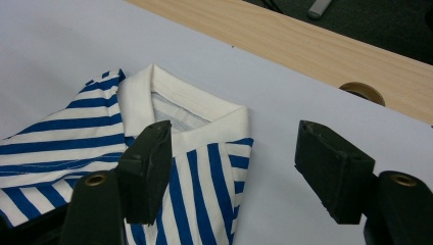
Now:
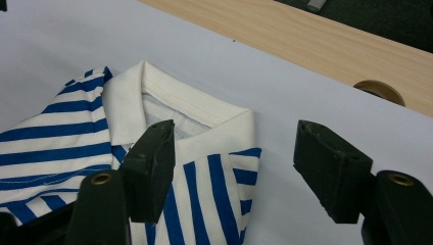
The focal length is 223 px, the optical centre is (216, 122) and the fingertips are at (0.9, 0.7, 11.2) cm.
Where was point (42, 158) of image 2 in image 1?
[66, 146]
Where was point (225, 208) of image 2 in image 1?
[221, 189]
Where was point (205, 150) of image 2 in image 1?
[205, 140]
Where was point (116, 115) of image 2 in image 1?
[129, 111]
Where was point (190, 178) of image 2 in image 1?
[192, 163]
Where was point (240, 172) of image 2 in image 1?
[234, 158]
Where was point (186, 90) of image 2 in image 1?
[189, 89]
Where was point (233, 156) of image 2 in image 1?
[229, 145]
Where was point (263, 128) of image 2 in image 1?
[257, 122]
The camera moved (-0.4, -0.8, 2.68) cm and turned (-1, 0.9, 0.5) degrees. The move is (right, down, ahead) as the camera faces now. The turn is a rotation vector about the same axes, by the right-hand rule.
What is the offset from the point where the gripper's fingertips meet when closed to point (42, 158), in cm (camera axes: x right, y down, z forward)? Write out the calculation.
Match in image 1: (66, 146)
Lens distortion: small
Without the rotation = (66, 146) rotated by (1, -0.9, -0.5) degrees = (61, 144)
Shift in x = 61 − 42 = 19 px
Pixels from centre = 61 − 216 = -155 px
Depth = (focal length × move right − pixels from centre × move ahead) / shift = (223 × (-0.4) − (-155) × 2.68) / 19 = (-89.2 − (-415.4)) / 19 = 326.2 / 19 = 17.2 cm
Right of the camera ≈ -13.6 cm
Down from the camera ≈ 2.9 cm
From the fingertips = (right, down, depth) − fingertips = (-13.6, 2.9, 17.2) − (0.9, 0.7, 11.2) = (-14.5, 2.2, 6.0) cm
Would closing now pinch that exact spot? no
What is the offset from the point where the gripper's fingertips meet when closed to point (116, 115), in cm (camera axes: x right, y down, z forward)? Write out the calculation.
Match in image 1: (129, 111)
Lens distortion: small
Without the rotation = (129, 111) rotated by (1, -0.9, -0.5) degrees = (125, 108)
Shift in x = 125 − 116 = 9 px, too small to triangulate
Depth by eye ≈ 18.4 cm
Right of the camera = (x − centre x) × depth / focal length = (116 − 216) × 18.4 / 223 = -8.3 cm
Down from the camera = (y − centre y) × depth / focal length = (115 − 122) × 18.4 / 223 = -0.6 cm
From the fingertips = (right, down, depth) − fingertips = (-8.3, -0.6, 18.4) − (0.9, 0.7, 11.2) = (-9.2, -1.3, 7.2) cm
Would closing now pinch that exact spot? no
